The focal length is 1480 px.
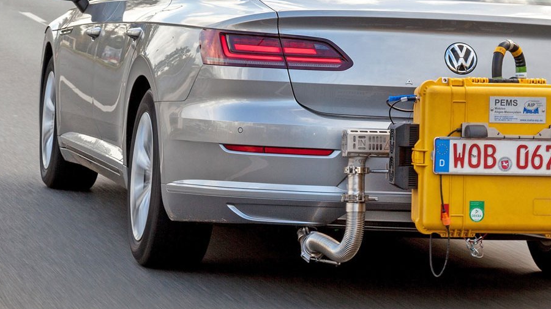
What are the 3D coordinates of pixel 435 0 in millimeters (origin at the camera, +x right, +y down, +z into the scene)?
(634, -611, 5836)

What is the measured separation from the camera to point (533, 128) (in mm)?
5260

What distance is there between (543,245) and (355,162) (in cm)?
144

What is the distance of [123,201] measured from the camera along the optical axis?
27.1 ft

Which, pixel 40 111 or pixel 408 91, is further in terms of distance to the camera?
pixel 40 111

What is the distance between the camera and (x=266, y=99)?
5599 millimetres

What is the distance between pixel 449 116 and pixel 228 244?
2.05 m

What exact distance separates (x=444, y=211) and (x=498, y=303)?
31.1 inches

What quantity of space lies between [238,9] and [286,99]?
0.45 metres

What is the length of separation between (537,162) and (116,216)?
304 centimetres

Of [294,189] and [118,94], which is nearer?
[294,189]

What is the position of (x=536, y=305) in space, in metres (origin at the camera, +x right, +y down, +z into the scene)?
(1.04, 0.60, 5.87)

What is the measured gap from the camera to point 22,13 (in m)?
26.5

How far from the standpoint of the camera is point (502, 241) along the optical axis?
7275 mm

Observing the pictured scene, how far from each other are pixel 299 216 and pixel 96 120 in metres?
2.03

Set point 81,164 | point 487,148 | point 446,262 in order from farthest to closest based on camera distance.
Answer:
point 81,164, point 446,262, point 487,148

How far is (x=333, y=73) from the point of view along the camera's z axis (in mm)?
5536

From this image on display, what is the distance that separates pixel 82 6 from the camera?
7.93 m

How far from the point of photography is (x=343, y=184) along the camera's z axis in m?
5.55

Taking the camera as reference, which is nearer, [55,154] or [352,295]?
[352,295]

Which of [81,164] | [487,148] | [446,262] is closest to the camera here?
[487,148]

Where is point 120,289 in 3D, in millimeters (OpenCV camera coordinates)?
(-614, 535, 5947)

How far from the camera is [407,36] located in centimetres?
555
